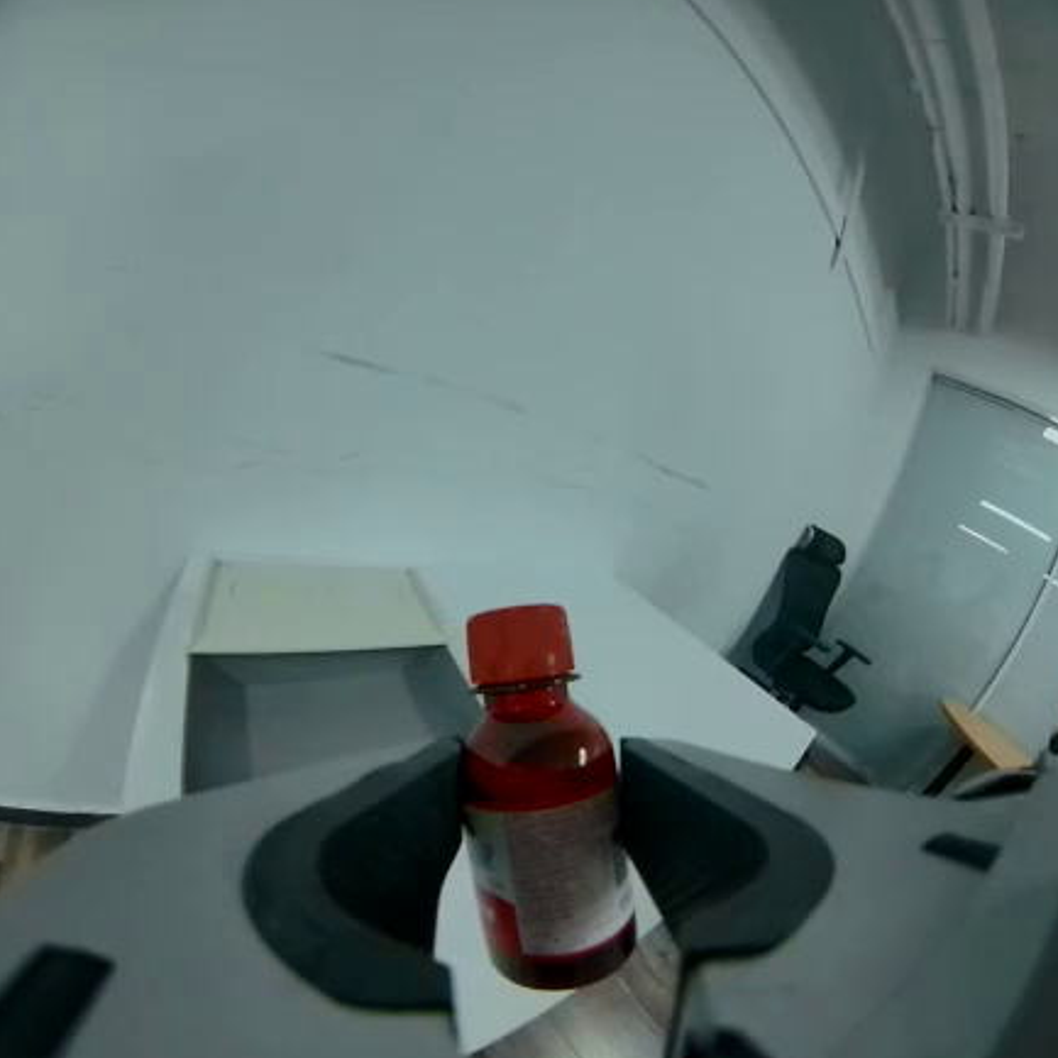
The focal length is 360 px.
the red cap width - 0.018 meters
depth reading for the red cap - 0.088 meters
the red cap major axis length - 0.026 meters
